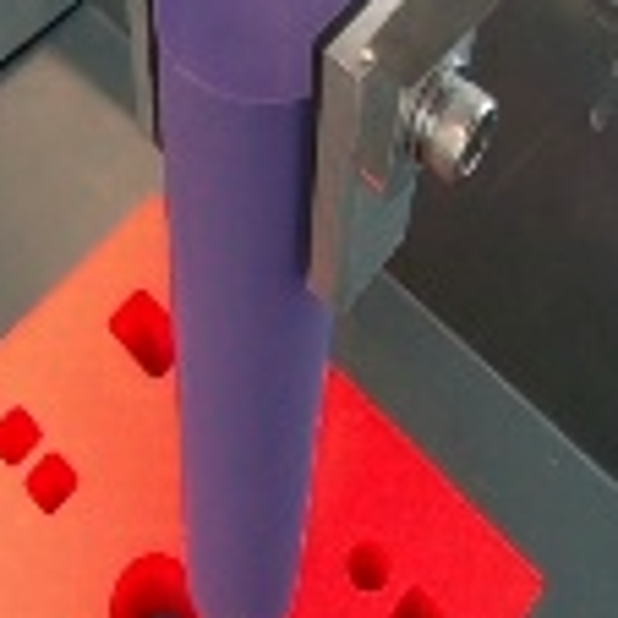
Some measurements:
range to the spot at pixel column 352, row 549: 0.351 m
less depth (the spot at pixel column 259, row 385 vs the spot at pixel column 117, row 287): the spot at pixel column 259, row 385
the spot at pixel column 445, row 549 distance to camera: 0.353 m
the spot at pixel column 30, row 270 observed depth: 0.446 m
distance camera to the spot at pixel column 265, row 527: 0.192 m
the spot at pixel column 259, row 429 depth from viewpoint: 0.169 m
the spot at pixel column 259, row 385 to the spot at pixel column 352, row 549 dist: 0.203 m
